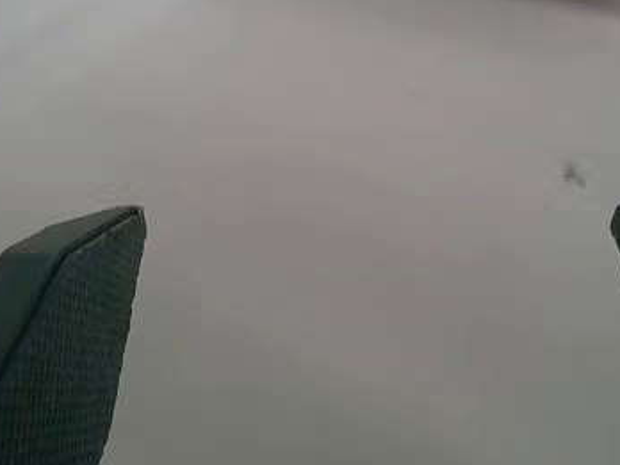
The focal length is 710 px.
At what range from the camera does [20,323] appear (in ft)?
0.22

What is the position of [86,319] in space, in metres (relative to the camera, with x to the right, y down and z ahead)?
(-0.025, 0.010, 0.080)

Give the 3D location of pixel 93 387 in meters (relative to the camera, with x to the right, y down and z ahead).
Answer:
(-0.025, 0.018, 0.082)

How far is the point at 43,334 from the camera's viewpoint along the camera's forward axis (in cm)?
6.9

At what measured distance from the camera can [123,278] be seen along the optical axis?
0.10 m

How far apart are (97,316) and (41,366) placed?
16mm

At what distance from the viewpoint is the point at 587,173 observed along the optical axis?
9.33 inches

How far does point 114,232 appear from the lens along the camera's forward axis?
0.297 feet

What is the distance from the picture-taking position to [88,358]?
0.265 feet

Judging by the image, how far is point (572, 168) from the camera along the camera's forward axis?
0.785 feet

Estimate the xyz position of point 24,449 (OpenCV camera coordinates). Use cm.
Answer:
(-2.6, 2.0, 6.5)

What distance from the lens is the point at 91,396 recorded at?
0.267 feet

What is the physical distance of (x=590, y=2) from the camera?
0.33 m
